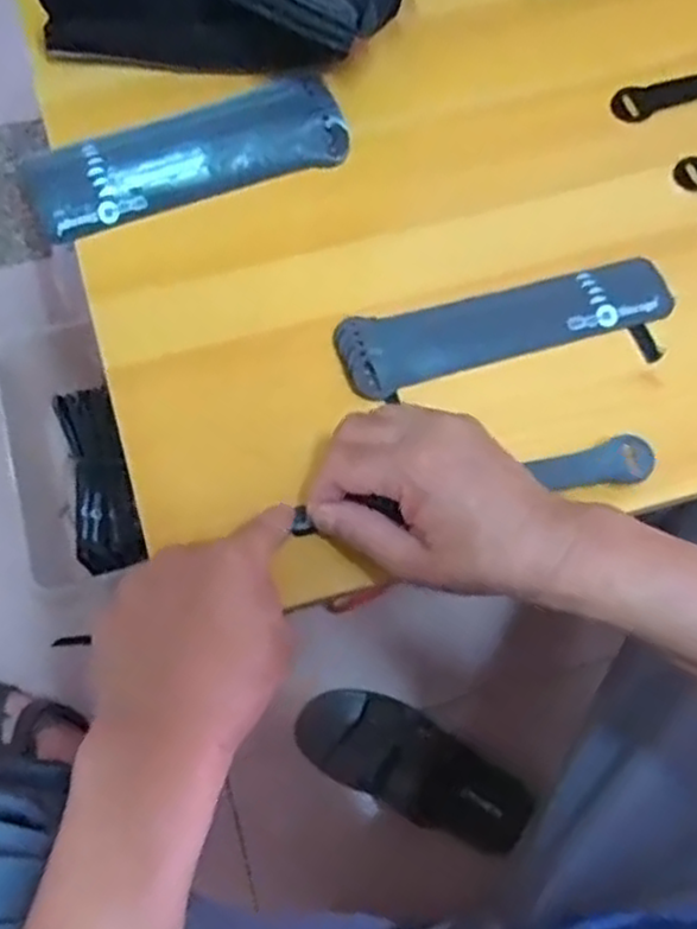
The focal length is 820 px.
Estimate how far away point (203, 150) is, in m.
0.509
